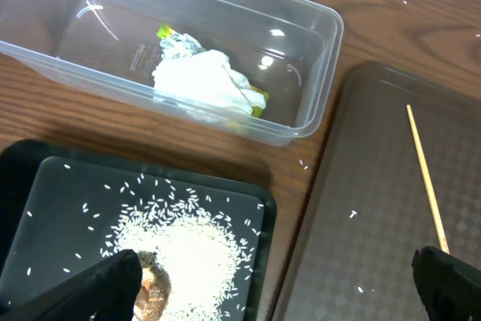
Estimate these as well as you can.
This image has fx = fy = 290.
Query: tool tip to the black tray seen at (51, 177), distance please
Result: 12.9 in
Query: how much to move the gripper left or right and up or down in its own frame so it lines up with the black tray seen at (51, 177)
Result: left by 9.7 in, down by 3.2 in
